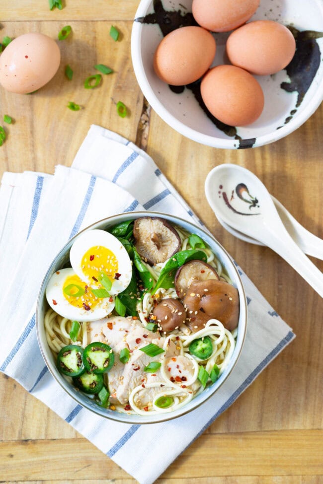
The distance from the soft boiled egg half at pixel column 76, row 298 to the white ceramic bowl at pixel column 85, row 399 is 83 mm.
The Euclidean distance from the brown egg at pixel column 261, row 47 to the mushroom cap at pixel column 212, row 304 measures 212 mm.
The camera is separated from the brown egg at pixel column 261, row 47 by 573 mm.
